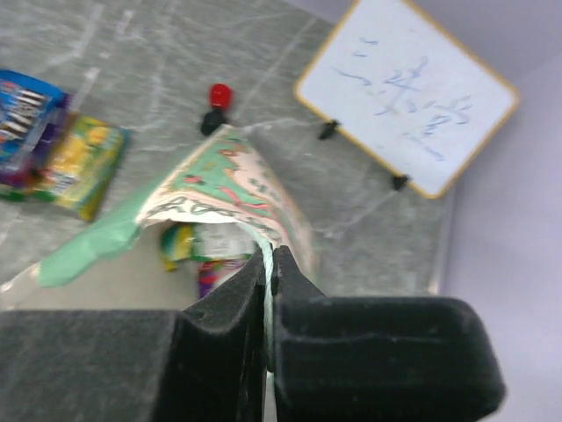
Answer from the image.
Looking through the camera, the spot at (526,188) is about 0.52 m away.
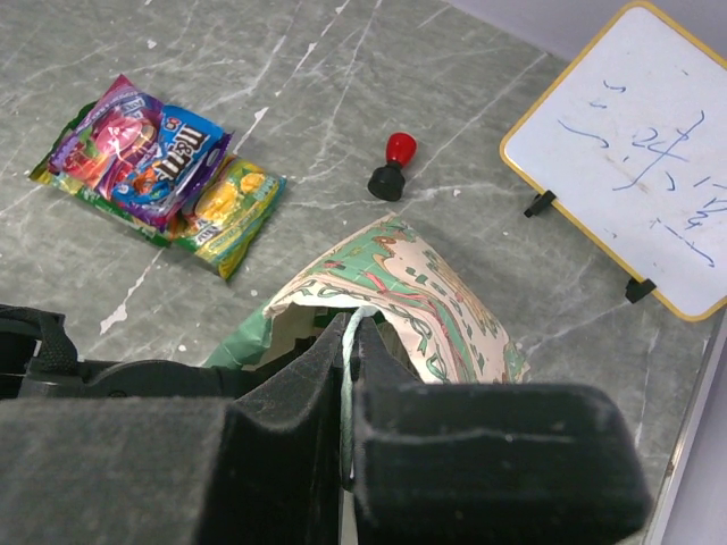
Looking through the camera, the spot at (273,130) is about 0.55 m away.
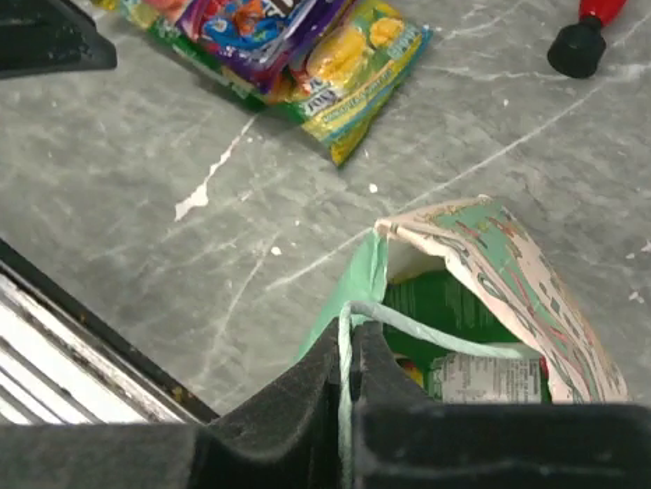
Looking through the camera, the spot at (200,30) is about 0.43 m away.
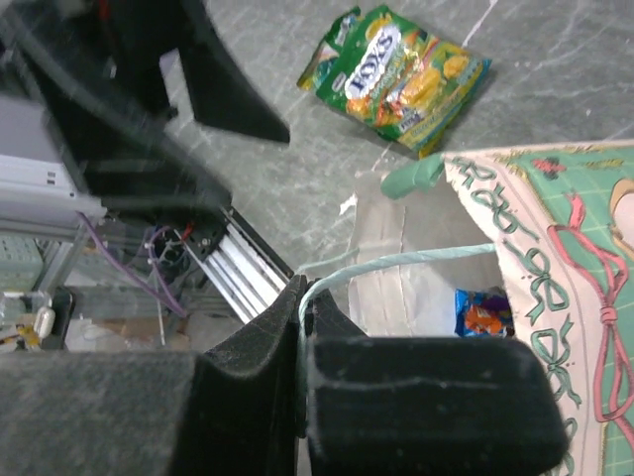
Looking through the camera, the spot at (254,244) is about 0.58 m away.
